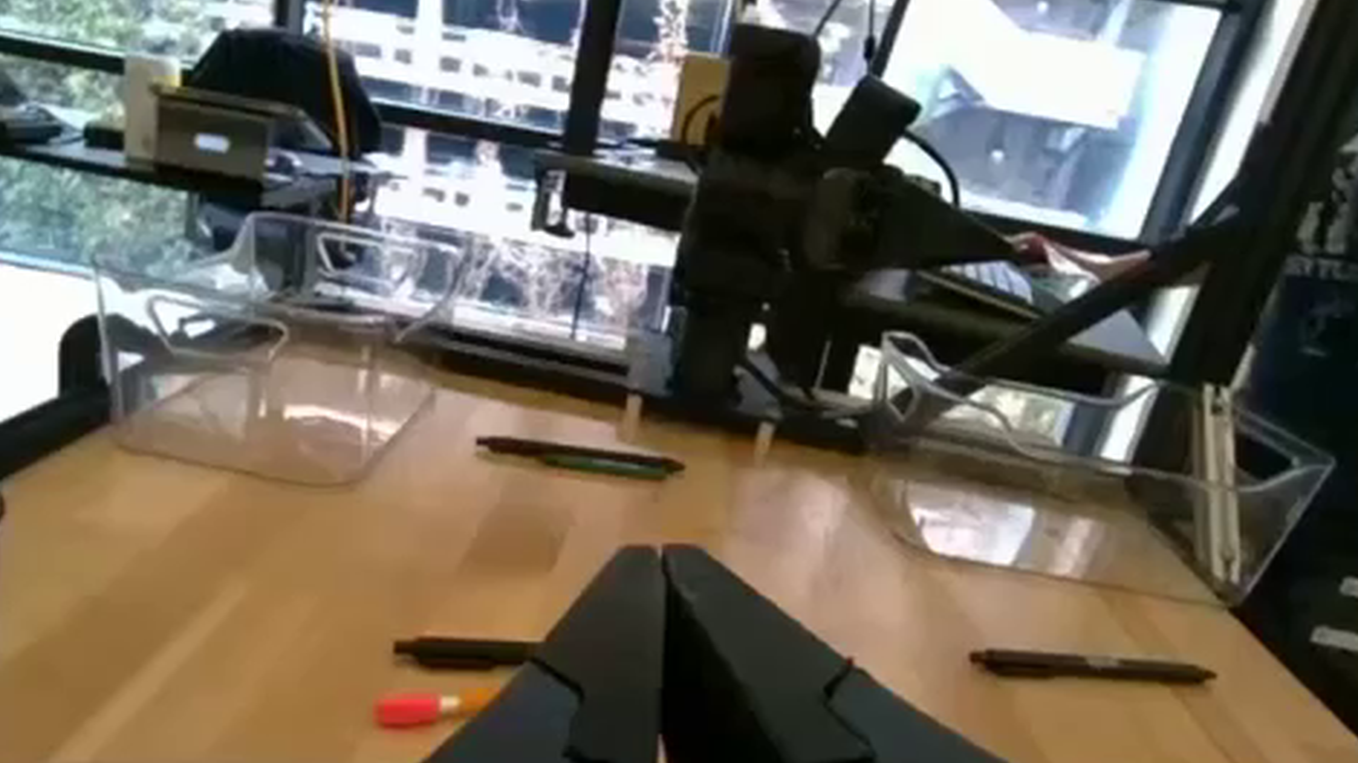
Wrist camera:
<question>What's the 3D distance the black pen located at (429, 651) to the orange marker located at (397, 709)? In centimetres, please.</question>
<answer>4.4</answer>
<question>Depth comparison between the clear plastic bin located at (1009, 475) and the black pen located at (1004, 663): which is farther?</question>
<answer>clear plastic bin</answer>
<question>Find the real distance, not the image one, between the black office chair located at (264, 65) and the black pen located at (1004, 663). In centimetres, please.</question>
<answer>226.0</answer>
